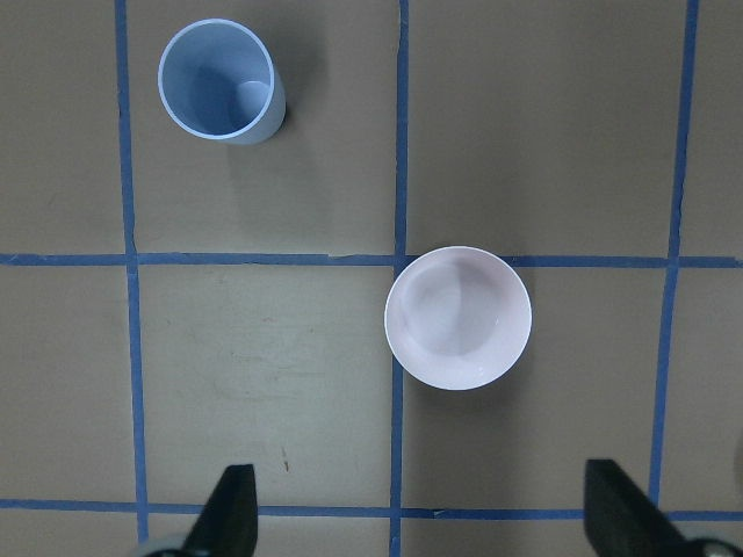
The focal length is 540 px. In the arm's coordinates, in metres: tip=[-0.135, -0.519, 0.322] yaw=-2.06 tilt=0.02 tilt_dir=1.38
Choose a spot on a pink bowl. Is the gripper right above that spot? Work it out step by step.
Pink bowl: at (457, 316)
Spot straight below the gripper: (397, 304)
Error right in the image ~ 0.055 m
Error up in the image ~ -0.012 m
Image right, in the arm's axes = (cos(yaw), sin(yaw)) = (cos(-2.06), sin(-2.06)) = (-0.470, -0.883)
Image up, in the arm's axes = (-sin(yaw), cos(yaw)) = (0.883, -0.470)
Move = error right * image right + error up * image up = 0.055 * (-0.470, -0.883) + (-0.012) * (0.883, -0.470) = (-0.036, -0.043) m
New position = tip + move = (-0.135, -0.519) + (-0.036, -0.043) = (-0.171, -0.562) m
Distance to move = sqrt((-0.036)**2 + (-0.043)**2) = 0.056 m
Lined up (within 0.02 m)? 0.056 >= 0.02, so no
